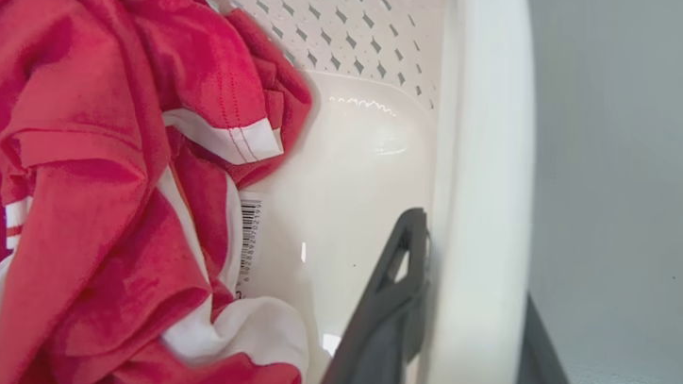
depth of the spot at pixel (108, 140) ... 6.7 inches
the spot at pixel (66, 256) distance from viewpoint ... 6.7 inches
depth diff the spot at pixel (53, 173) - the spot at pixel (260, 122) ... -1.1 inches
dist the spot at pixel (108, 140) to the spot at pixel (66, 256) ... 1.6 inches
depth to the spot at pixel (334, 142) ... 8.5 inches
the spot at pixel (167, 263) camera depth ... 7.0 inches
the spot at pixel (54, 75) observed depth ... 6.9 inches
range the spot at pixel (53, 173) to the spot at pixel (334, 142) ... 4.1 inches
